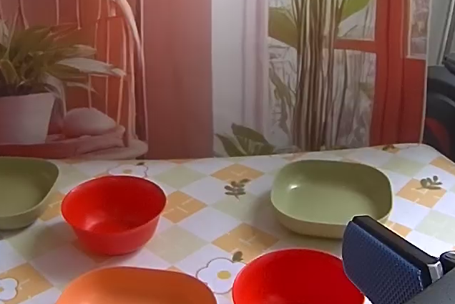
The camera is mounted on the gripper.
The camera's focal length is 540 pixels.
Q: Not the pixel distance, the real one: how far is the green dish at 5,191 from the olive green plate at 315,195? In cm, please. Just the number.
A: 41.8
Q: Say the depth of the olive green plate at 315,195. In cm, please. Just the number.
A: 67.2
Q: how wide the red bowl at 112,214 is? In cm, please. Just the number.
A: 11.3
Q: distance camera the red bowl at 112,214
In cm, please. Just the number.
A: 64.2
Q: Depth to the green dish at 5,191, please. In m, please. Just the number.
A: 0.710
